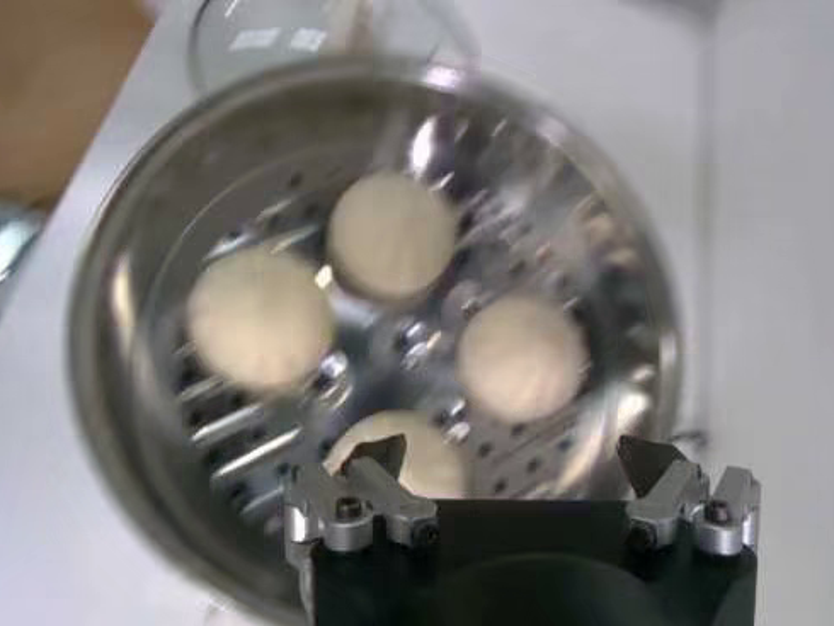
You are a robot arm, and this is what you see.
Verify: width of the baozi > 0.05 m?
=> Yes.
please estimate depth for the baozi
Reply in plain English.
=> The depth of the baozi is 0.31 m.
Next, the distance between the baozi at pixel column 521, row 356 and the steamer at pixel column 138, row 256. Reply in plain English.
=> The actual distance between the baozi and the steamer is close to 0.20 m.
